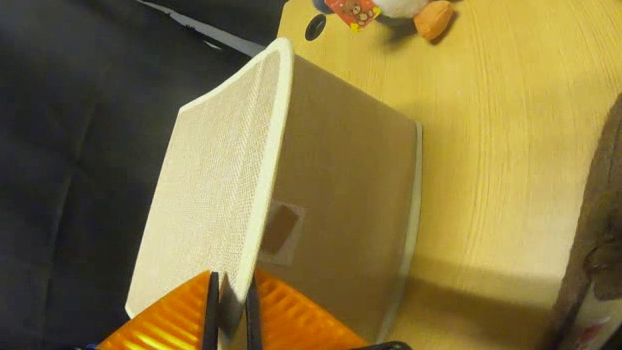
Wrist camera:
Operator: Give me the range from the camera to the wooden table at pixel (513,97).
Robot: 22.8 centimetres.
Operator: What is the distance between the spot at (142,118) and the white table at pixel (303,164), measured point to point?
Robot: I can't tell, because I don't see any white table.
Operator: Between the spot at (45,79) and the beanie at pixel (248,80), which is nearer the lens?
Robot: I can't spot any beanie.
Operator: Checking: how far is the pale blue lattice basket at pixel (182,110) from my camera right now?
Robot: I can't tell, because I don't see any pale blue lattice basket.
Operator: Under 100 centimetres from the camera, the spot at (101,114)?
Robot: Yes.
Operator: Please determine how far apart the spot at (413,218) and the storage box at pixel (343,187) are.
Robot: 10.2 centimetres.
